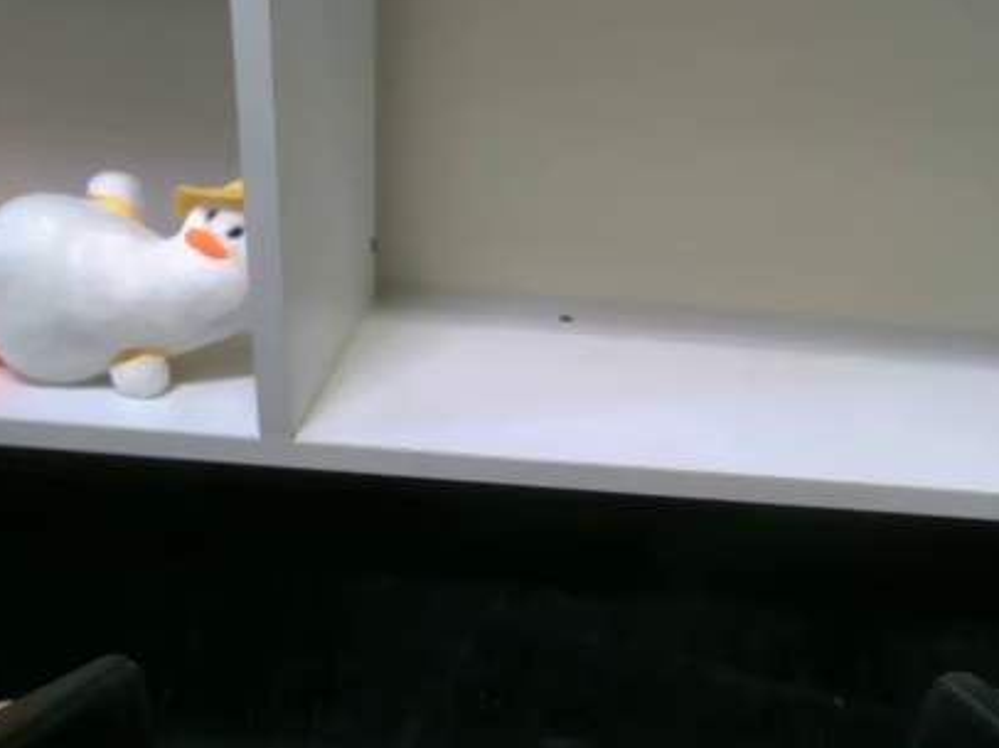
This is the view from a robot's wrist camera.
Input: What is the distance that the fingertips are from the white soft duck? Reply in plain English.
Output: The white soft duck is located 0.327 m from the end effector's fingertips.
